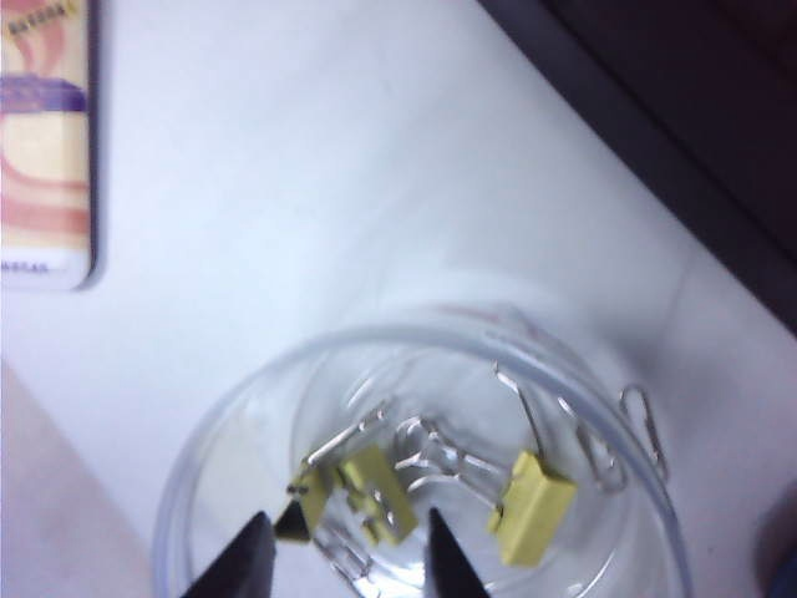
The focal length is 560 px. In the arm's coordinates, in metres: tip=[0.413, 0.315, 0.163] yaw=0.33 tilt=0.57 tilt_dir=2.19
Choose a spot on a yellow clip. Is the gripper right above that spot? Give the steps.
Yellow clip: pixel (538, 497)
Spot straight below the gripper: (421, 425)
Offset right in the image ≈ 0.033 m
Offset up in the image ≈ -0.015 m
Image right, in the arm's axes = (cos(yaw), sin(yaw)) = (cos(0.33), sin(0.33)) = (0.946, 0.324)
Image up, in the arm's axes = (-sin(yaw), cos(yaw)) = (-0.324, 0.946)
Move = offset right * image right + offset up * image up = 0.033 * (0.946, 0.324) + (-0.015) * (-0.324, 0.946) = (0.036, -0.003) m
New position = tip + move = (0.413, 0.315) + (0.036, -0.003) = (0.449, 0.312) m
Distance to move = sqrt(0.036^2 + (-0.003)^2) = 0.036 m
Lined up (within 0.02 m)? 0.036 >= 0.02, so no
